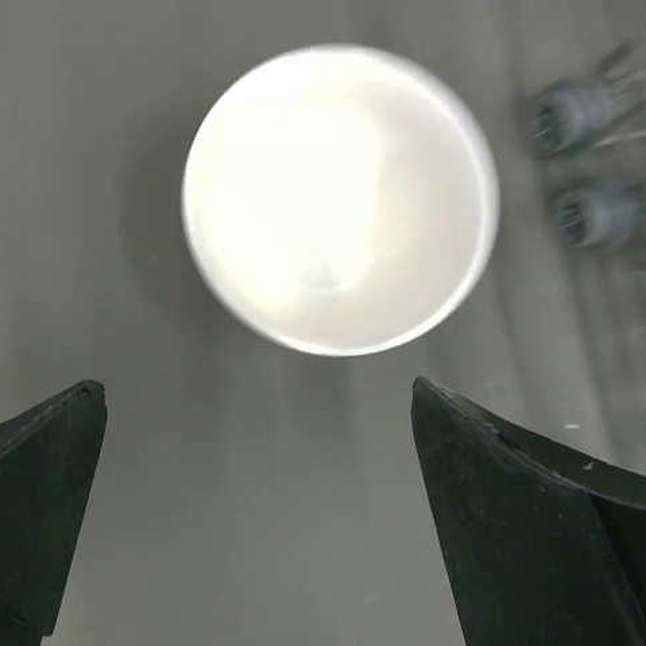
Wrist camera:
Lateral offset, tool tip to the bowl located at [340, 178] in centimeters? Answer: 3.8 to the right
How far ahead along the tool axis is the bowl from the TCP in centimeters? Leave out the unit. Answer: 12.5
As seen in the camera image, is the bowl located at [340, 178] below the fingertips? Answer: no
